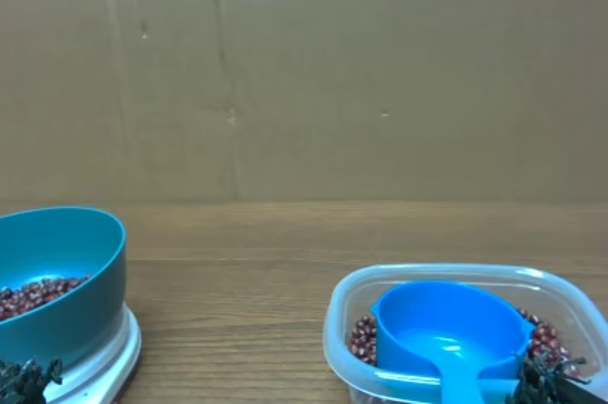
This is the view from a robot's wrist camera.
Q: Before grasping the scale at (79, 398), what lateral and vertical alignment move is needed?
A. 13.6 cm left, 17.5 cm down
B. 13.6 cm right, 17.5 cm up
C. 13.6 cm right, 17.5 cm down
D. 13.6 cm left, 17.5 cm up
A: A
Q: To get my fingers lined up with the blue bowl at (33, 245), which way and how far do I move sideways?
A. 21.5 cm left
B. 21.5 cm right
A: A
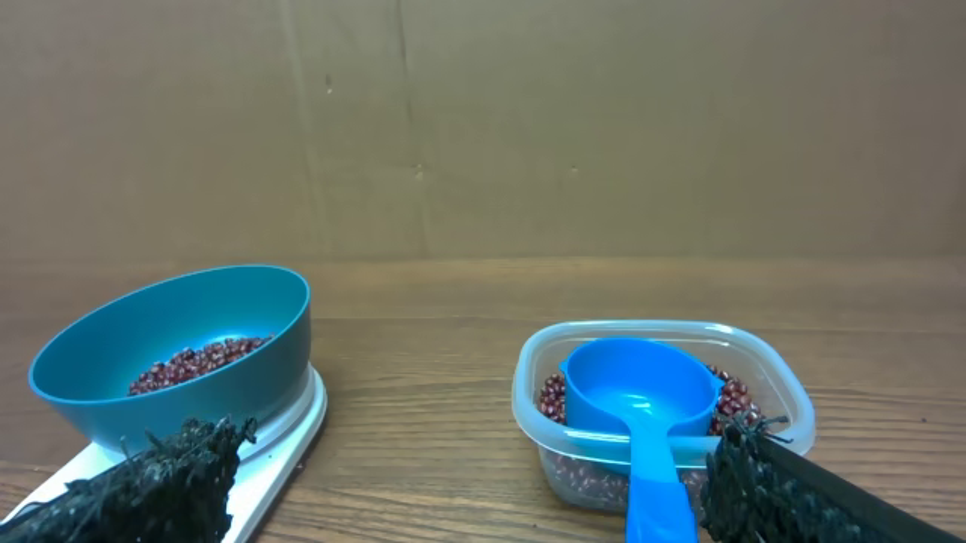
Q: Before grasping the scale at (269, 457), what lateral and vertical alignment move is needed?
A. 13.9 cm right, 17.5 cm up
B. 13.9 cm right, 17.5 cm down
C. 13.9 cm left, 17.5 cm down
D. 13.9 cm left, 17.5 cm up
A: C
Q: To get my fingers lined up with the blue bowl at (216, 303), which way and how far do I move sideways?
A. 22.2 cm left
B. 22.2 cm right
A: A
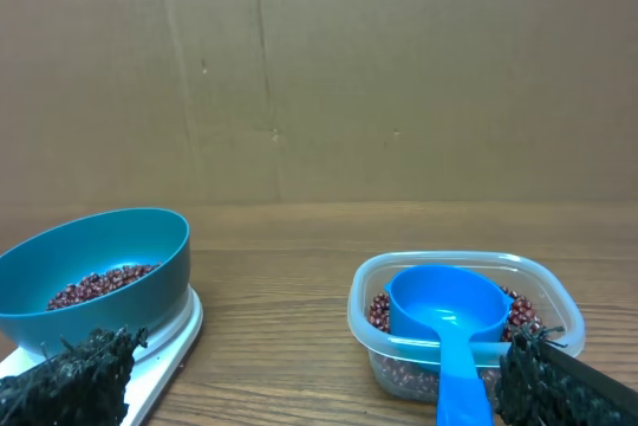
Q: To get my fingers lined up with the scale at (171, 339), which way and how far do I move sideways?
A. 13.4 cm right
B. 13.4 cm left
A: B
